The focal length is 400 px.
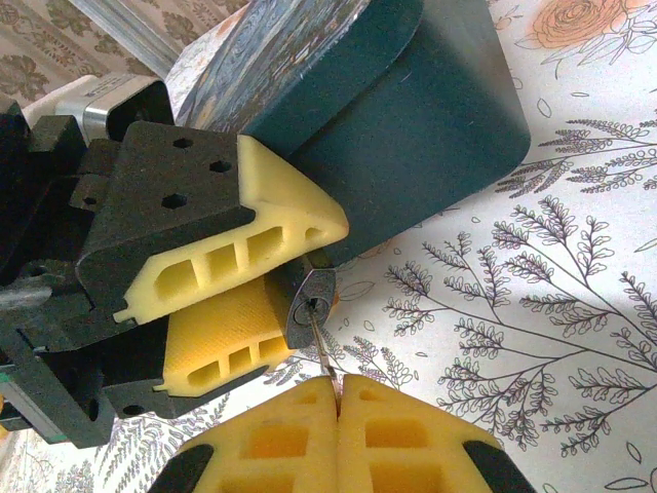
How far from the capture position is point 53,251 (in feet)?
0.31

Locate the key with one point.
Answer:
(322, 349)

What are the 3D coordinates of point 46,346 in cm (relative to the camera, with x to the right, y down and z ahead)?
(-6.3, 2.2, 8.7)

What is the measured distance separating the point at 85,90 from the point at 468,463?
0.565 ft

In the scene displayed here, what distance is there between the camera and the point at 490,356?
0.14 metres

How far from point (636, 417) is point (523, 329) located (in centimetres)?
3.8

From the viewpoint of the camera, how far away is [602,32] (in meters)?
0.17

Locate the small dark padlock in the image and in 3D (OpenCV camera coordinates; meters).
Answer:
(313,298), at (-0.005, 0.015, 0.117)

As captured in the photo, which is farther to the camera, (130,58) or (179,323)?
(130,58)

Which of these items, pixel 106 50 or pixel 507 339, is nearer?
pixel 507 339

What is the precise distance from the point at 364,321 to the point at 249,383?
73 millimetres

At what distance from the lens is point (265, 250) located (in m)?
0.10

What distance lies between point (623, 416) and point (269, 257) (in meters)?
0.11

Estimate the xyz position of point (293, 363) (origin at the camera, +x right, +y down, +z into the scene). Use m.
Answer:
(-0.019, 0.057, 0.195)

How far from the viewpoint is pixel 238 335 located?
119mm

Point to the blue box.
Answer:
(410,113)

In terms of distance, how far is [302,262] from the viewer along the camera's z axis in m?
0.11

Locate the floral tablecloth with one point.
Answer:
(554, 308)

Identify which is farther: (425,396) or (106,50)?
(106,50)

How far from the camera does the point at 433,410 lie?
7.4cm

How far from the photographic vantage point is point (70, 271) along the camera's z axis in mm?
86
